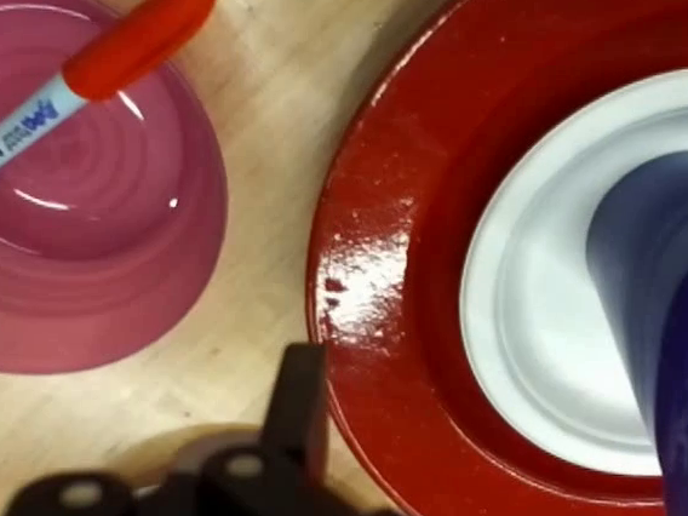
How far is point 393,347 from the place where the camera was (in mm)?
297

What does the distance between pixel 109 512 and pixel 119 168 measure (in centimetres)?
19.6

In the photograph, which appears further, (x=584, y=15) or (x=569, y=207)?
(x=569, y=207)

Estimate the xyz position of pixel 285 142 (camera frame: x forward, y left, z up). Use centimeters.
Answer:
(28.9, 1.8, 3.7)

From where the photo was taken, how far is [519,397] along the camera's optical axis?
30.5 centimetres

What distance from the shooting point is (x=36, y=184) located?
0.289 m

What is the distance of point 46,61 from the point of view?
0.272 meters

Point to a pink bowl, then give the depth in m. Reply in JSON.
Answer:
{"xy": [121, 294], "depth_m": 0.287}

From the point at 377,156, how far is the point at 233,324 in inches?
3.51

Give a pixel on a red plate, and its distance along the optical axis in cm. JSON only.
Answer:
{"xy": [400, 391], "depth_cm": 30.4}

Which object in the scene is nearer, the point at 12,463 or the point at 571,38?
the point at 571,38

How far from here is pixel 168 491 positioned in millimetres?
119

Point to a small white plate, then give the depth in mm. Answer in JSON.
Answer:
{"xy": [544, 333], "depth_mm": 305}

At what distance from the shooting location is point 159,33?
0.697ft

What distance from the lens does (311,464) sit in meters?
0.126

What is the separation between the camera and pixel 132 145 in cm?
28.4

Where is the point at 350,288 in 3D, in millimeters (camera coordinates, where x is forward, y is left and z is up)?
(285, -2, -10)

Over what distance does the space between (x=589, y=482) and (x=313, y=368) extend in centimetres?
21.7

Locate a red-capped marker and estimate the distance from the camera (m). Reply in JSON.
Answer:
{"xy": [12, 139], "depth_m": 0.251}

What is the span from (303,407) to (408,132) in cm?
14.7

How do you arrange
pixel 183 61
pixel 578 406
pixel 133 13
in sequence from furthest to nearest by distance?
pixel 578 406 → pixel 183 61 → pixel 133 13
